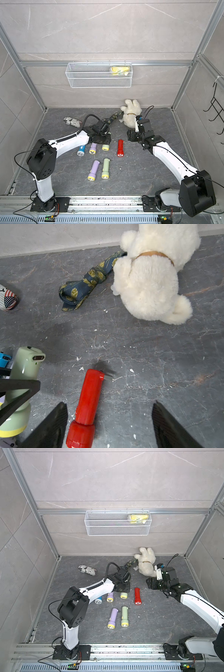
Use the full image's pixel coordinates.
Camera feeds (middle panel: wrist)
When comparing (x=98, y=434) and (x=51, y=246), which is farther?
(x=51, y=246)

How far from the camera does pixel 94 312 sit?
318 mm

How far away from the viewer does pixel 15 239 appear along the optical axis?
0.459m

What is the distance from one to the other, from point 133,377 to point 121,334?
91mm

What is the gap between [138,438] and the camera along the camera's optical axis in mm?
216

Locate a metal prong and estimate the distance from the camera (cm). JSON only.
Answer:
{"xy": [107, 377], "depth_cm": 24.2}

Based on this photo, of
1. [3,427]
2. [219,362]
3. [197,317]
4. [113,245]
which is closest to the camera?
[3,427]

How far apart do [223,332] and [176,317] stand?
0.091 m

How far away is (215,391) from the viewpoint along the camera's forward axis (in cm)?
21.3

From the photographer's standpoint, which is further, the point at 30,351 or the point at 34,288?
the point at 34,288

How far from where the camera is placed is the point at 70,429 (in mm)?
212

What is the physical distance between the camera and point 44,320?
0.347 metres

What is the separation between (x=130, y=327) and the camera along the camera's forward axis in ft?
0.929

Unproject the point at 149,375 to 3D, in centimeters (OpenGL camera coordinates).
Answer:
(7.3, -7.1, -24.4)

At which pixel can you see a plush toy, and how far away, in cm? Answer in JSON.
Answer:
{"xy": [151, 282], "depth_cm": 19.6}

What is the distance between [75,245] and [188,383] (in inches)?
19.82

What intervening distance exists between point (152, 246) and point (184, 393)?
0.811 ft

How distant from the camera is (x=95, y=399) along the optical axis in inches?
8.95

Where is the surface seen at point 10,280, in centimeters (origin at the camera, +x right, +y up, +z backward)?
(-35.9, 18.3, -44.2)

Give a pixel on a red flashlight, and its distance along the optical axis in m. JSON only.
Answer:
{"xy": [90, 397], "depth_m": 0.225}
